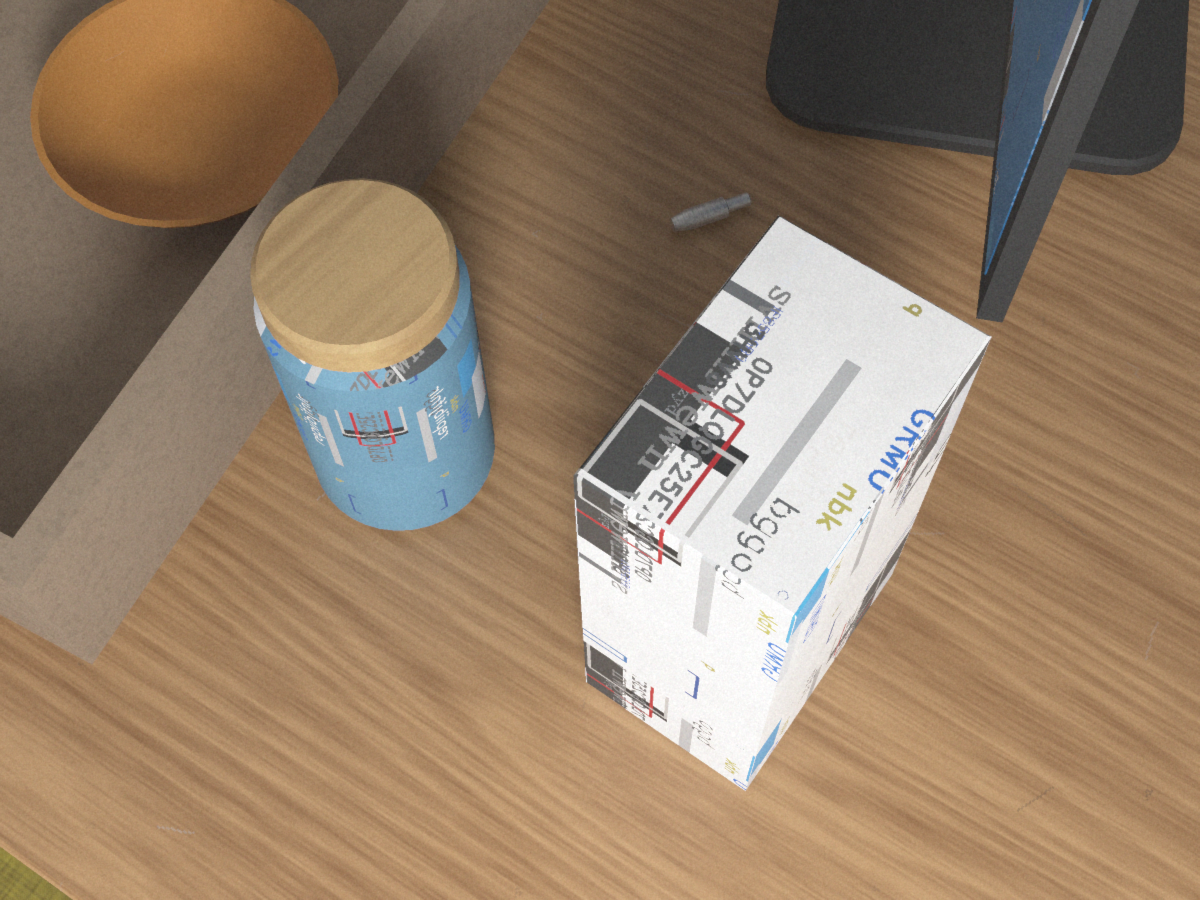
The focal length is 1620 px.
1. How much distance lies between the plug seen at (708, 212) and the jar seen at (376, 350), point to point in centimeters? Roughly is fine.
about 21 centimetres
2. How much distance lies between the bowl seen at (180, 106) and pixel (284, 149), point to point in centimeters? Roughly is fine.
about 5 centimetres
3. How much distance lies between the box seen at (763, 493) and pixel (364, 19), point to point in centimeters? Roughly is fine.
about 37 centimetres
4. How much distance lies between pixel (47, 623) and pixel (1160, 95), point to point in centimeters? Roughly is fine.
about 47 centimetres
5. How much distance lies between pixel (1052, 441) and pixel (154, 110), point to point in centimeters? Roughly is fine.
about 38 centimetres
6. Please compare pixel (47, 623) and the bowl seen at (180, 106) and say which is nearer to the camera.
pixel (47, 623)
